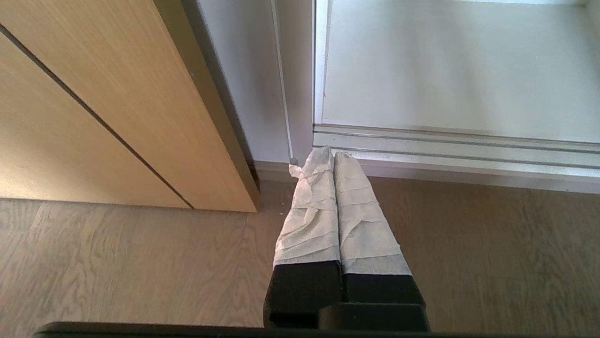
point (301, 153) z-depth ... 67.5 cm
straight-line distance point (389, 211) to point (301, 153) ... 25.2 cm
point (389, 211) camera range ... 72.3 cm
